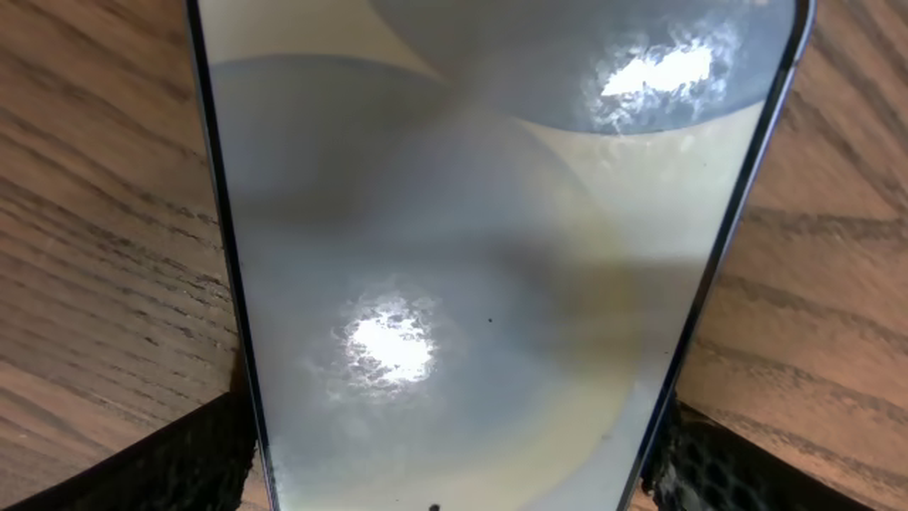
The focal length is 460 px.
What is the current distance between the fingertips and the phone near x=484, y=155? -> About 0.055 metres
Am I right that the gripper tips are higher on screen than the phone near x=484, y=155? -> No
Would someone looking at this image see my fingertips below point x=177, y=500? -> No
